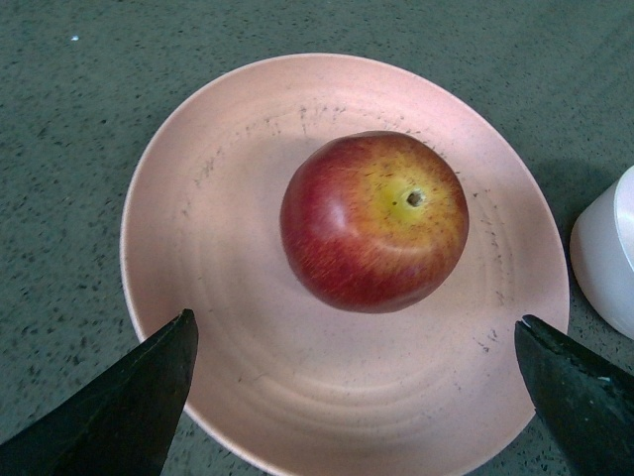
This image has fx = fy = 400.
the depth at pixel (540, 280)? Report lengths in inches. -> 8.3
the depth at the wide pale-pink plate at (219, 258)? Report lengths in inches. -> 7.5
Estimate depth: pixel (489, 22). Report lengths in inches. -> 13.1
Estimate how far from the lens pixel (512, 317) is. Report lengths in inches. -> 8.2
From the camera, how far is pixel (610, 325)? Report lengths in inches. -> 9.3
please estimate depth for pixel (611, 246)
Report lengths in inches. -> 8.3
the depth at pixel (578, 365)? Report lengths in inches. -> 3.1
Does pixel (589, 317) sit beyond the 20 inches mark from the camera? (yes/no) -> no
